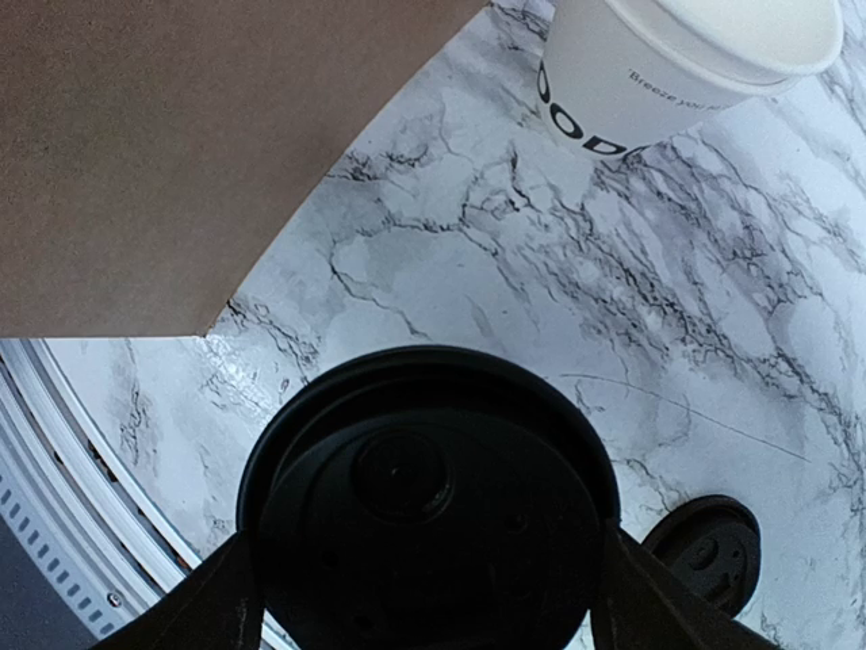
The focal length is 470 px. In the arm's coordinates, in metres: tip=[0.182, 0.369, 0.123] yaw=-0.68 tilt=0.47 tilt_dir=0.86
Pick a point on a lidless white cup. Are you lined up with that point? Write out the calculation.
Lidless white cup: at (636, 71)
Spot straight below the gripper: (427, 557)
Offset right in the image ~ 0.064 m
Offset up in the image ~ 0.124 m
Image right, in the arm's axes = (cos(yaw), sin(yaw)) = (cos(-0.68), sin(-0.68)) = (0.778, -0.629)
Image up, in the arm's axes = (-sin(yaw), cos(yaw)) = (0.629, 0.778)
Move = offset right * image right + offset up * image up = 0.064 * (0.778, -0.629) + 0.124 * (0.629, 0.778) = (0.128, 0.056) m
New position = tip + move = (0.182, 0.369) + (0.128, 0.056) = (0.310, 0.425) m
Distance to move = sqrt(0.128**2 + 0.056**2) = 0.140 m
Lined up (within 0.02 m)? 0.140 >= 0.02, so no
